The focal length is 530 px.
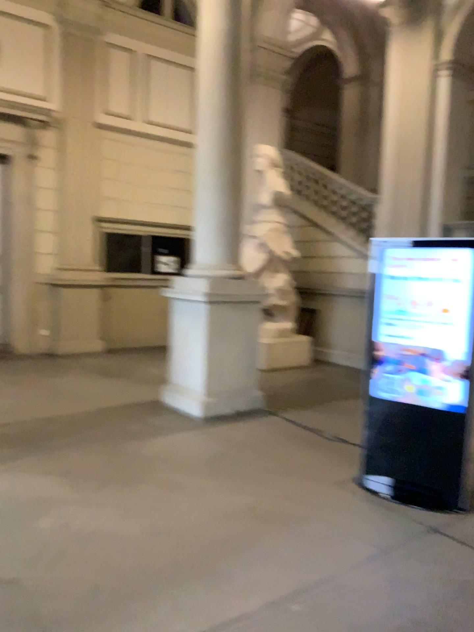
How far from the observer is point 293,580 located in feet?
8.79

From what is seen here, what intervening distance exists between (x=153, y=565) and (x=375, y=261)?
2.50 meters

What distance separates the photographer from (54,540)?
295 centimetres

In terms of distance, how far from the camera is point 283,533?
313cm

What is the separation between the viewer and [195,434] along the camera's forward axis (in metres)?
4.91

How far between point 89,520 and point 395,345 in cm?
236

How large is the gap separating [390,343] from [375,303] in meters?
0.31

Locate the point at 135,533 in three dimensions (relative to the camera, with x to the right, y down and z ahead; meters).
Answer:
(-0.59, 1.27, 3.06)

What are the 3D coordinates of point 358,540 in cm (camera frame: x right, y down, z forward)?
(70, 132, 308)

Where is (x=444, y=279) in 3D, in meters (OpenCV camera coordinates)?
(1.41, -0.24, 3.62)

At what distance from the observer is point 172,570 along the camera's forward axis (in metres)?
2.71

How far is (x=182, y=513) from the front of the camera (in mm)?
3328

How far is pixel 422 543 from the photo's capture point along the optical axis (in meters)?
3.09

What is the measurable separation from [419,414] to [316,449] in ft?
3.85

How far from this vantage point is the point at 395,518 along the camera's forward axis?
3.38 meters

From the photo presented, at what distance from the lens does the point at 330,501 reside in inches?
141
